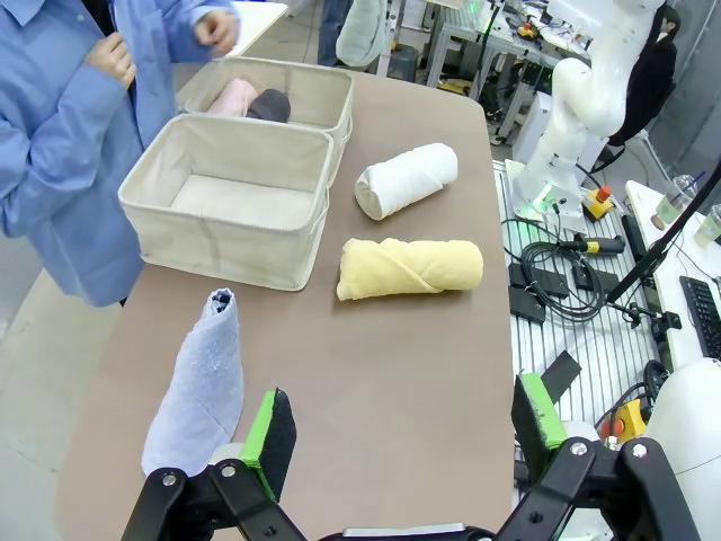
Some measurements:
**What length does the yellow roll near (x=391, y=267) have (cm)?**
21.6cm.

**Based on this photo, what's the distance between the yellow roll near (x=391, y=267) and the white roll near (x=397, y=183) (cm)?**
18.3cm.

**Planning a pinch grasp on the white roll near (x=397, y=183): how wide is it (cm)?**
8.5cm.

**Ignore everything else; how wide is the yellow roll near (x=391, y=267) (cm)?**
7.5cm.

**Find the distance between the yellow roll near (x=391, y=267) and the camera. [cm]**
57.3cm.

